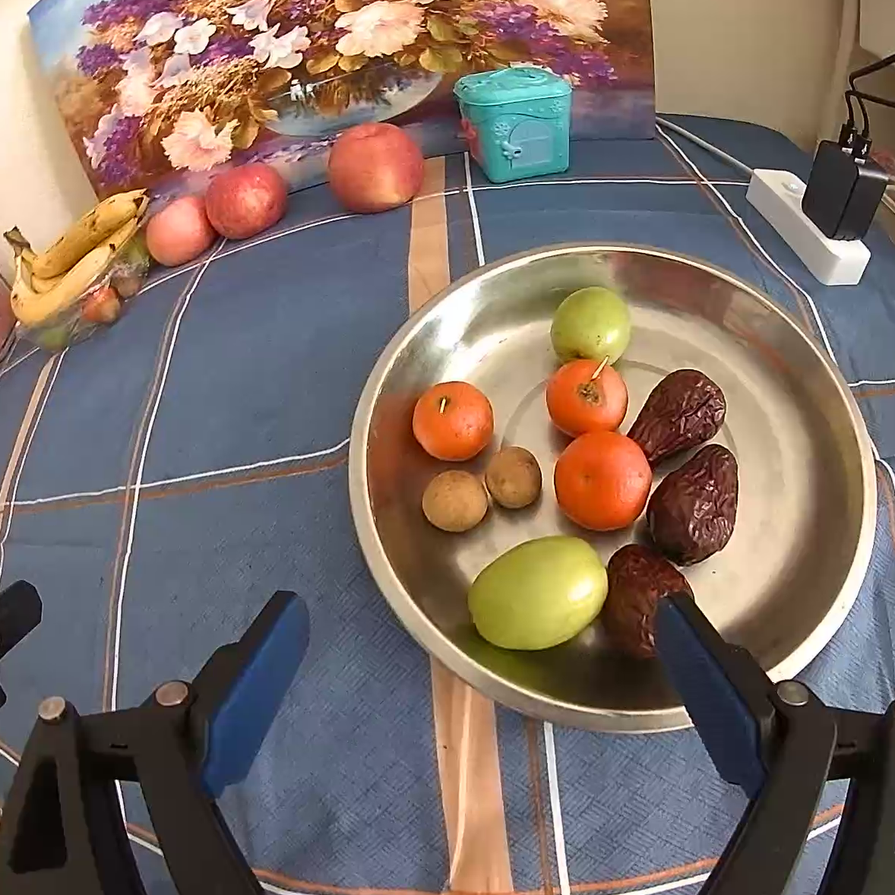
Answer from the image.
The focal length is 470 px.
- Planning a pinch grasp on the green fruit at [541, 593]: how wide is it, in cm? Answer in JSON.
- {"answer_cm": 4.9}
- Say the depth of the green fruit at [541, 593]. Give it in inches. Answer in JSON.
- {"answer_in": 5.9}
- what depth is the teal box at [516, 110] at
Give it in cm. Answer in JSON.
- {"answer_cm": 26.3}
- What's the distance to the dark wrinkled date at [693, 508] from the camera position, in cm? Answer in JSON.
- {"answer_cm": 16.0}
